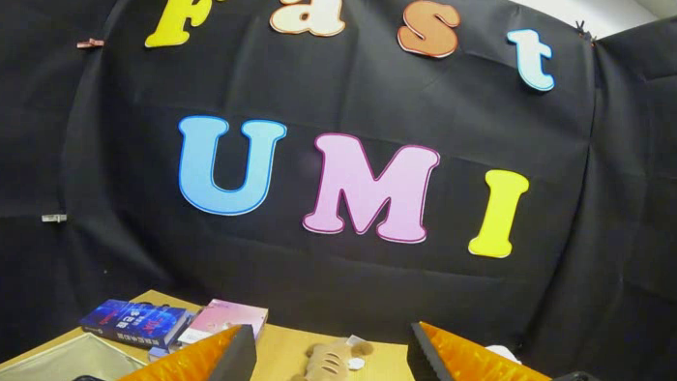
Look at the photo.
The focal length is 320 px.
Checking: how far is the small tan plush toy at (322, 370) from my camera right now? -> In this image, the depth of the small tan plush toy at (322, 370) is roughly 22.5 in.
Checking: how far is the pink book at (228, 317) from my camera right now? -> In this image, the depth of the pink book at (228, 317) is roughly 27.0 in.
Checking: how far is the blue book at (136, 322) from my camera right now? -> In this image, the depth of the blue book at (136, 322) is roughly 23.4 in.
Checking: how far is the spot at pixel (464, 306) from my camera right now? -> In this image, the depth of the spot at pixel (464, 306) is roughly 36.2 in.
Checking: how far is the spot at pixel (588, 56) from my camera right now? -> In this image, the depth of the spot at pixel (588, 56) is roughly 33.2 in.
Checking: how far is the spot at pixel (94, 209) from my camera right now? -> In this image, the depth of the spot at pixel (94, 209) is roughly 36.8 in.
